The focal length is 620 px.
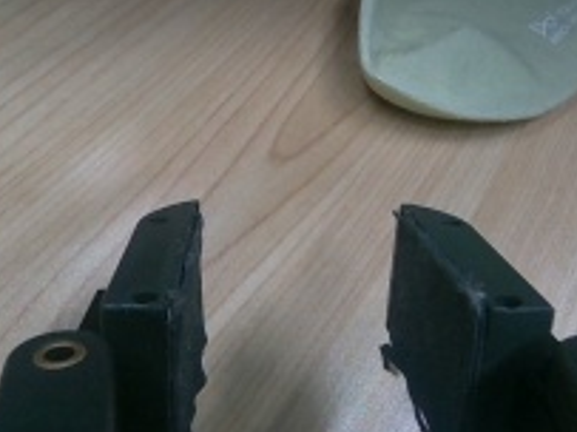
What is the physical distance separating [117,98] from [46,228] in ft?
0.14

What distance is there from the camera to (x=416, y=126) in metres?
0.17

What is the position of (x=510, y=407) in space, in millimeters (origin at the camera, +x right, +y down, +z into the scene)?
(27, 23, 77)

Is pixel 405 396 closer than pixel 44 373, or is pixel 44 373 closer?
pixel 44 373

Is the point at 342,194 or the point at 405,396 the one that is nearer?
the point at 405,396

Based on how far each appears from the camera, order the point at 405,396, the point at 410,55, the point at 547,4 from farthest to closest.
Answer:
the point at 547,4
the point at 410,55
the point at 405,396

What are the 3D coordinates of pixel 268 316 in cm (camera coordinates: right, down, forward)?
(-0.4, 2.1, 12.7)

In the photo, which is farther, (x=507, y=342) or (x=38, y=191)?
(x=38, y=191)

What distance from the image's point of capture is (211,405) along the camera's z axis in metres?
0.11

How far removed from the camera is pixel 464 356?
76 mm

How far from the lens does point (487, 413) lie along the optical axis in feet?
0.25

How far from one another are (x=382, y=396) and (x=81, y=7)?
12.8 centimetres

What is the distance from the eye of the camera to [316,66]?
0.572ft

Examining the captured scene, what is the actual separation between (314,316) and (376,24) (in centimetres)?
9.2

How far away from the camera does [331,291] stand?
0.13 meters

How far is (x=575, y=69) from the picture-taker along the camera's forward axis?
194 mm

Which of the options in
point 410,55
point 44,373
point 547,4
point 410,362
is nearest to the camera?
point 44,373

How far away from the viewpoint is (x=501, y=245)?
0.15 meters

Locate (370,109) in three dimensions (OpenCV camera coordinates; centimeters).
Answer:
(2.2, -2.9, 16.9)

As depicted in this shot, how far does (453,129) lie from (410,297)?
3.50 inches

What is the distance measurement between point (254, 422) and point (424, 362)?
4.0 cm

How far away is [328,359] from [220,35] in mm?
97

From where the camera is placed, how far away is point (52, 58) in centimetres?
15.4
